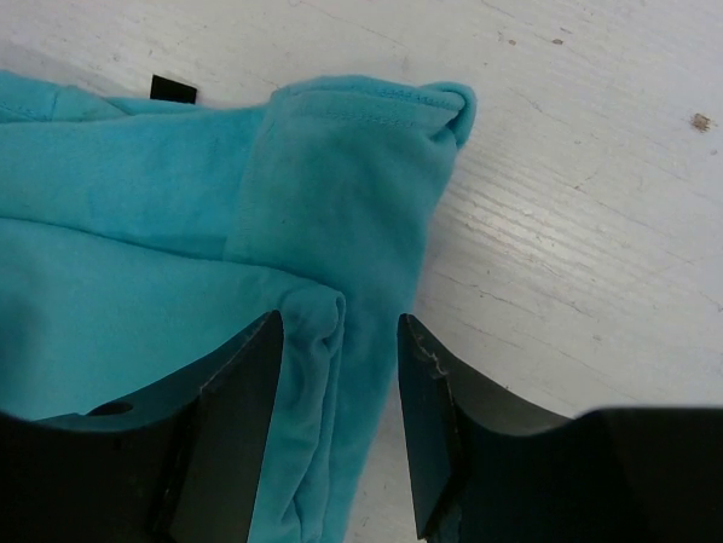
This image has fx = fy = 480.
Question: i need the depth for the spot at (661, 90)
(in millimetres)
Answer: The spot at (661, 90) sits about 160 mm away.

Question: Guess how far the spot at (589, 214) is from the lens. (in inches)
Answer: Approximately 6.6 in.

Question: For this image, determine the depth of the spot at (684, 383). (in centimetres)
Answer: It's 17.3 cm away.

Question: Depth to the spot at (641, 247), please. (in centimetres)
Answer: 16.8 cm.

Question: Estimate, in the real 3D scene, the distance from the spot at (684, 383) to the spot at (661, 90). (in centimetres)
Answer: They're about 10.5 cm apart.

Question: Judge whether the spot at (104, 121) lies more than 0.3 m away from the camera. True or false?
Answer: False.

